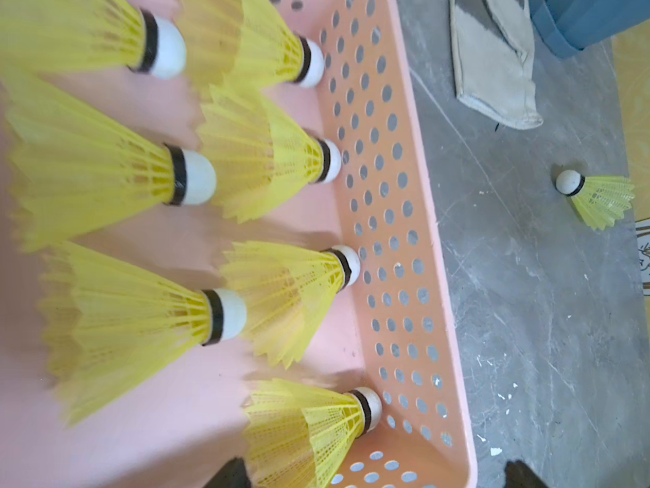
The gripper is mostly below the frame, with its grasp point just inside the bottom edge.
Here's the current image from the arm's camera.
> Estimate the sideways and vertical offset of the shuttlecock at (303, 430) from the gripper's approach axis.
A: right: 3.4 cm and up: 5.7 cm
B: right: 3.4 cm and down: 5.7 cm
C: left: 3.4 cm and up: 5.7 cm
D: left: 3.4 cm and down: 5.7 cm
D
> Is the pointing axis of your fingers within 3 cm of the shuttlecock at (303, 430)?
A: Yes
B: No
B
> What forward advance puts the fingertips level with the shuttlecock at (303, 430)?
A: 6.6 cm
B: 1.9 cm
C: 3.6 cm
A
